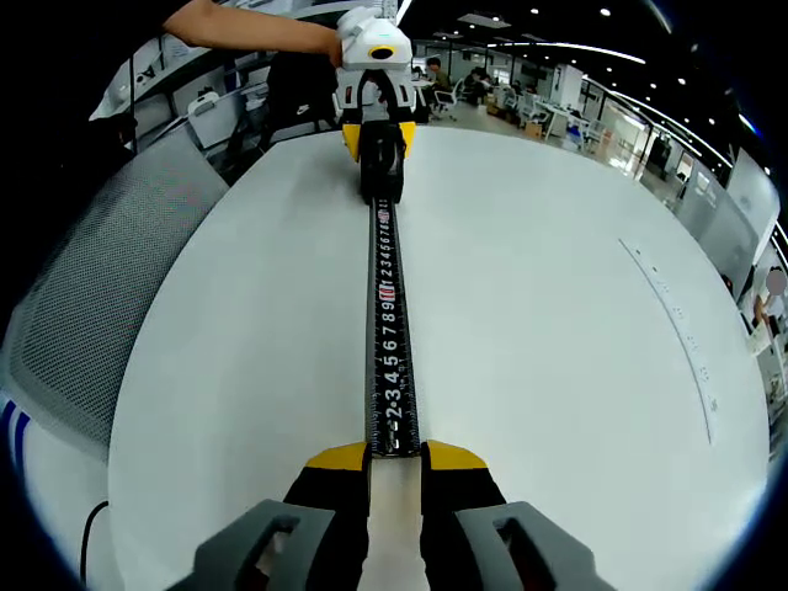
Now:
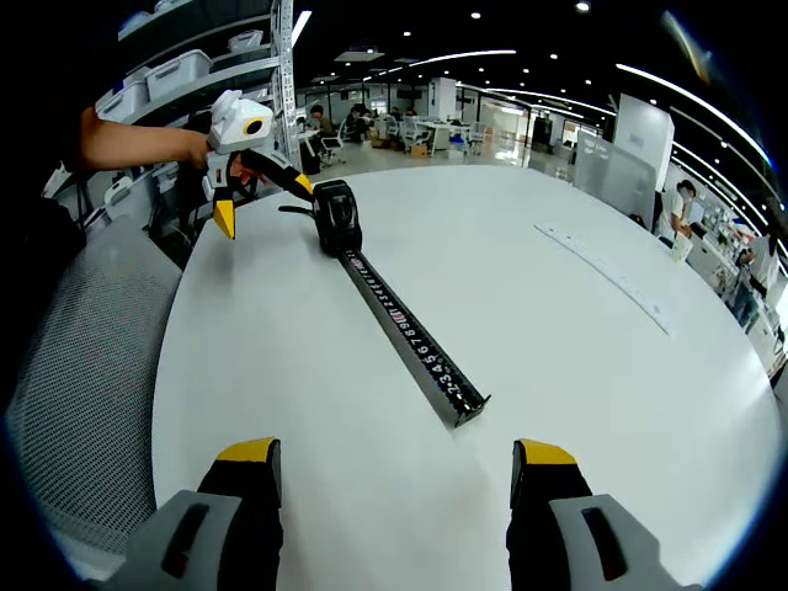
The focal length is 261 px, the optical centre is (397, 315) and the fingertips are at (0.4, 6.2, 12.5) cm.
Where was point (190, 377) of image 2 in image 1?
[185, 294]
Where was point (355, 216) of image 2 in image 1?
[398, 163]
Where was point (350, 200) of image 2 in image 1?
[394, 144]
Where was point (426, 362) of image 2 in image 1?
[383, 363]
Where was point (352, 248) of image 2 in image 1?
[388, 197]
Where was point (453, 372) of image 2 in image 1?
[407, 391]
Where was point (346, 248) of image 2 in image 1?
[380, 195]
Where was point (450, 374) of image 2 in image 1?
[401, 392]
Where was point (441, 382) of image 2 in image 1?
[385, 396]
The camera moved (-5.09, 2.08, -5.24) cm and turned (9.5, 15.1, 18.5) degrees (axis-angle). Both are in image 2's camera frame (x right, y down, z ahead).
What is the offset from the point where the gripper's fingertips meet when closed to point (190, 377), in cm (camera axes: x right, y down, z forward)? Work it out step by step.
Match in image 1: (185, 294)
Lens distortion: too large to triangulate
Depth by eye ≈ 17.6 cm
Right of the camera ≈ -18.6 cm
Down from the camera ≈ 5.6 cm
Offset = (right, down, depth) - fingertips = (-18.6, 5.6, 17.6) - (0.4, 6.2, 12.5) = (-19.0, -0.6, 5.1) cm
Between the fingers? no
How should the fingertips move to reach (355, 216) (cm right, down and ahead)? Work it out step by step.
Match in image 1: (398, 163)
Lens distortion: noticeable, but triangulation still works here
Without the rotation = (398, 163) rotated by (-9.5, -15.1, -18.5) degrees = (290, 227)
Parallax in x = 290 - 355 = -65 px
Pixels from centre = 290 - 397 = -107 px
Depth = (focal length × move right - pixels from centre × move ahead) / parallax = (261 × (-5.09) - (-107) × (-5.24)) / (-65) = (-1328.49 - 560.68) / (-65) = -1889.17 / (-65) = 29.1 cm
Right of the camera ≈ -4.9 cm
Down from the camera ≈ -11.8 cm
Offset = (right, down, depth) - fingertips = (-4.9, -11.8, 29.1) - (0.4, 6.2, 12.5) = (-5.3, -18.0, 16.6) cm
Between the fingers? no
